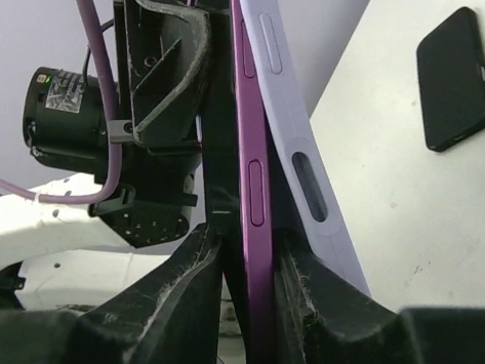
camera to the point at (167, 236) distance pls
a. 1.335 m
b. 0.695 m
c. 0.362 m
c.
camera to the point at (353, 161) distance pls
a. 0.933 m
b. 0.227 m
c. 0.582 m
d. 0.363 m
c.
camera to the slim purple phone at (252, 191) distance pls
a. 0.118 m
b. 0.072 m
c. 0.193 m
a.
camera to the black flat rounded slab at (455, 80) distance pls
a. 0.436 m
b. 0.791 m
a.
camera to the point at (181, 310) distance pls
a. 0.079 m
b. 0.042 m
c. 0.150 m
a.
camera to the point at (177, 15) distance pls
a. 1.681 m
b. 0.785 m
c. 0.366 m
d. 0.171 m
d.
